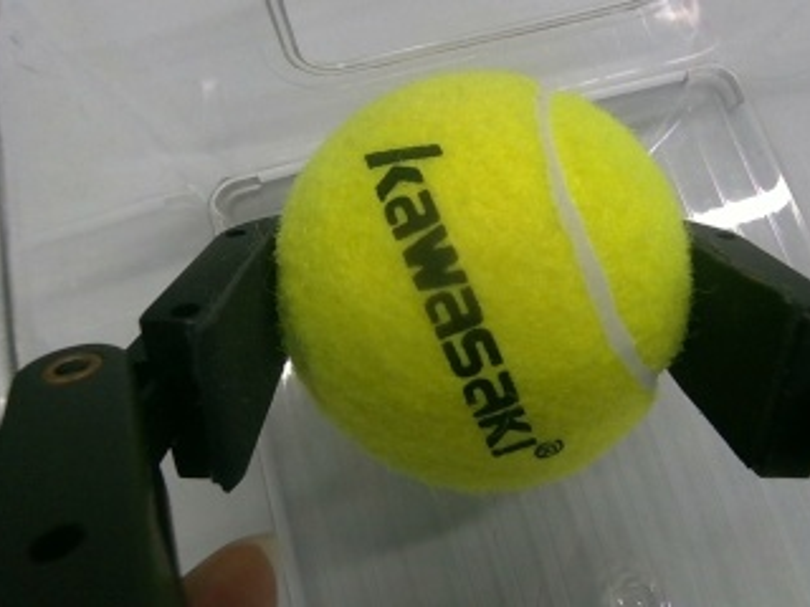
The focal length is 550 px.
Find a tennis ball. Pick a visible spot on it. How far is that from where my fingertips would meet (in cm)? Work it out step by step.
Where the fingertips would meet: at (462, 280), depth ≈ 10.8 cm
Tennis ball: at (484, 266), depth ≈ 7.5 cm
Ahead = object depth - fingertip depth = 7.5 - 10.8 = -3.3 cm
Right of the fingertips ≈ 0.2 cm
Down from the fingertips ≈ 0.0 cm
Straight-line distance = √(ahead² + right² + down²) = √((-3.3)² + 0.2² + 0.0²) = 3.3 cm
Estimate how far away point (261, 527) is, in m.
0.128
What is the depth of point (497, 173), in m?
0.076
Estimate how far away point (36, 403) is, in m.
0.066
